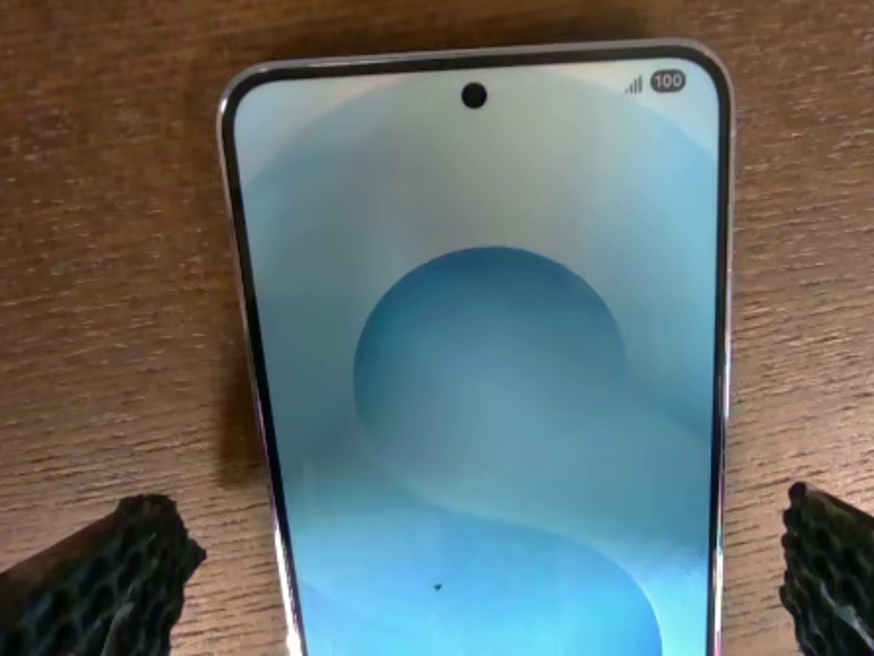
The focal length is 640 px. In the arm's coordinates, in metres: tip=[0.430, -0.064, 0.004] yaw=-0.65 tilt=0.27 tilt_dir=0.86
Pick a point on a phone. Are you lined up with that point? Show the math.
Phone: pixel (480, 191)
Going straight down, the gripper lands at: (486, 514)
Offset right in the picture ≈ -0.002 m
Offset up in the picture ≈ 0.050 m
Picture right, in the arm's axes = (cos(yaw), sin(yaw)) = (cos(-0.65), sin(-0.65)) = (0.796, -0.605)
Picture up, in the arm's axes = (-sin(yaw), cos(yaw)) = (0.605, 0.796)
Move = offset right × picture right + offset up × picture up = -0.002 × (0.796, -0.605) + 0.050 × (0.605, 0.796) = (0.029, 0.041) m
New position = tip + move = (0.430, -0.064) + (0.029, 0.041) = (0.459, -0.023) m
Length of the move = √(0.029² + 0.041²) = 0.050 m
Lined up (within 0.02 m)? 0.050 ≥ 0.02, so no
